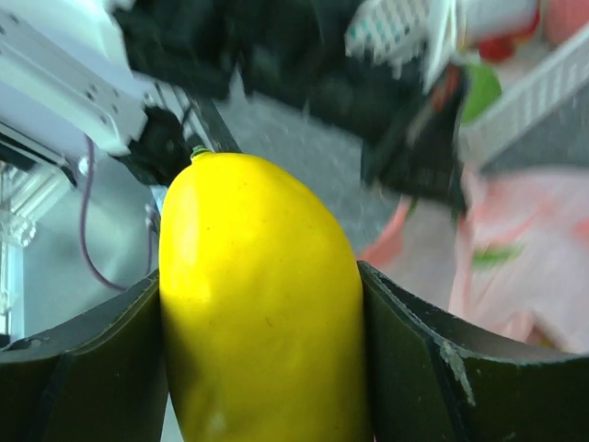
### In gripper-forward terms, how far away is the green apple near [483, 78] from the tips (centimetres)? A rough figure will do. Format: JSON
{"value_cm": 24}

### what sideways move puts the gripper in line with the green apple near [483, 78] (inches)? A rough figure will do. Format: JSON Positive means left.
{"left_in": -7}

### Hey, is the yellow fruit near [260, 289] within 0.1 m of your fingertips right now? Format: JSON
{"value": true}

